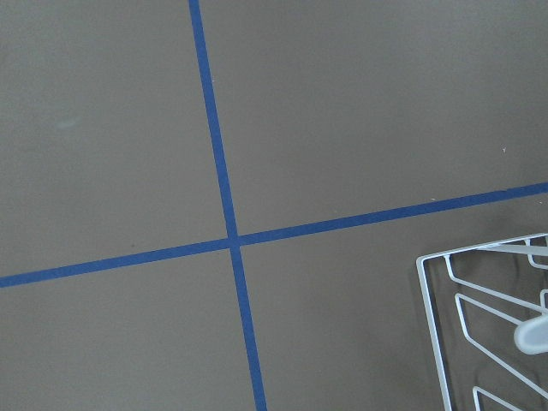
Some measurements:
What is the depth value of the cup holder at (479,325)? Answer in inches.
Somewhere near 15.0 inches.

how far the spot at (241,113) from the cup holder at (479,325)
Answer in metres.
~0.310 metres

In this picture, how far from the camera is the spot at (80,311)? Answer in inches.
It's 15.1 inches away.

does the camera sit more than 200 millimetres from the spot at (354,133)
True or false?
true

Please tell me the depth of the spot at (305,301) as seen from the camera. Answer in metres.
0.384 metres from the camera.

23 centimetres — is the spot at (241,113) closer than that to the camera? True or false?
false

